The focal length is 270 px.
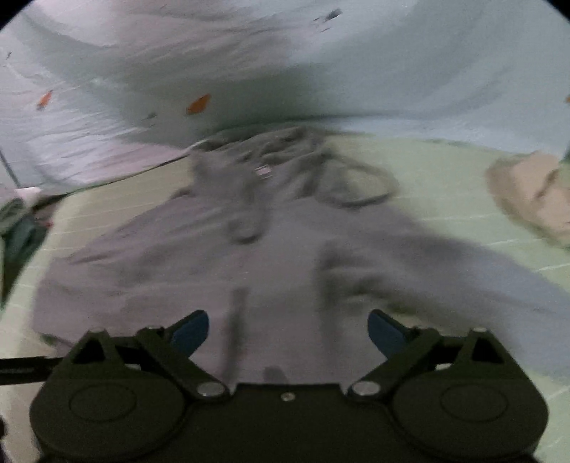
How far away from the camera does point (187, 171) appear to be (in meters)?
0.449

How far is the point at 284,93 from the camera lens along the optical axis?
409 millimetres

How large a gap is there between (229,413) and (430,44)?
0.520 meters

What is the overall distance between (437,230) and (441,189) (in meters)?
0.093

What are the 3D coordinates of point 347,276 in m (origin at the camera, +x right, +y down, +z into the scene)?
(0.051, 0.028, 0.234)

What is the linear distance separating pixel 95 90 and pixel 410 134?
650 mm

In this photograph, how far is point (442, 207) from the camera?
30.1cm

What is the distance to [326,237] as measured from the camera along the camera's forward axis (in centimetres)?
26.3

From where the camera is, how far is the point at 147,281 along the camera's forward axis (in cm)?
24.1

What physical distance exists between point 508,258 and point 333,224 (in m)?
0.216

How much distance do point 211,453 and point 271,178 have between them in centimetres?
34.6

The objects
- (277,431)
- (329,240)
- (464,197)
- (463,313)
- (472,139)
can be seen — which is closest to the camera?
(277,431)

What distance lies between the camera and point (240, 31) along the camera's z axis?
313 millimetres

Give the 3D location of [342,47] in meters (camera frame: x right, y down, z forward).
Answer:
(0.083, -0.316, 0.332)

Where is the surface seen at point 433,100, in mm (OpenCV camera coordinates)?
(270, -275, 394)

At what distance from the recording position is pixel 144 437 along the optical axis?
0.034 meters

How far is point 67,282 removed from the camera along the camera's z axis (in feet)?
0.923

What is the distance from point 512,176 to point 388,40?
28.4 cm

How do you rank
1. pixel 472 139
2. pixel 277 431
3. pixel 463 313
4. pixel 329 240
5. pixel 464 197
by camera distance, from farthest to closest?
pixel 472 139 > pixel 464 197 > pixel 329 240 > pixel 463 313 > pixel 277 431

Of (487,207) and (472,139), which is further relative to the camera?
(472,139)

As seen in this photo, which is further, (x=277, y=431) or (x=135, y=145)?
(x=135, y=145)

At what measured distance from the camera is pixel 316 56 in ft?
1.141

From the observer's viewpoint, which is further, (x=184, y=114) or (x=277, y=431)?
(x=184, y=114)
